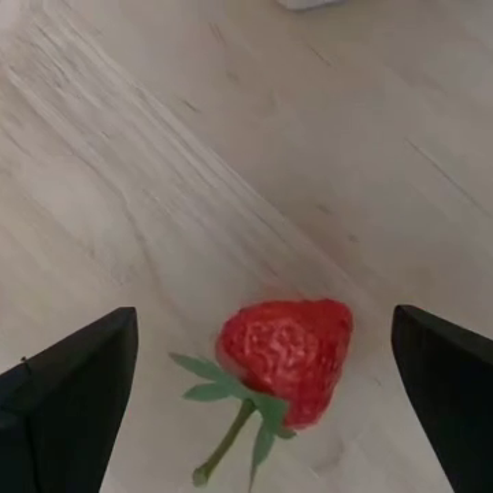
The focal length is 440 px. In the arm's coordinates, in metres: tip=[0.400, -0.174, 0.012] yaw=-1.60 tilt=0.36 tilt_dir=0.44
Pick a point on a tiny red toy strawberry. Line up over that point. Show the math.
Tiny red toy strawberry: at (288, 352)
Going straight down, the gripper lands at: (263, 324)
Error right in the image ~ 0.006 m
Error up in the image ~ -0.004 m
Image right, in the arm's axes = (cos(yaw), sin(yaw)) = (cos(-1.60), sin(-1.60)) = (-0.029, -1.000)
Image up, in the arm's axes = (-sin(yaw), cos(yaw)) = (1.000, -0.029)
Move = error right * image right + error up * image up = 0.006 * (-0.029, -1.000) + (-0.004) * (1.000, -0.029) = (-0.004, -0.006) m
Goal = tip + move = (0.400, -0.174) + (-0.004, -0.006) = (0.396, -0.180) m
Length of the move = sqrt((-0.004)**2 + (-0.006)**2) = 0.007 m
Already lined up (within 0.02 m)? 0.007 < 0.02, so yes
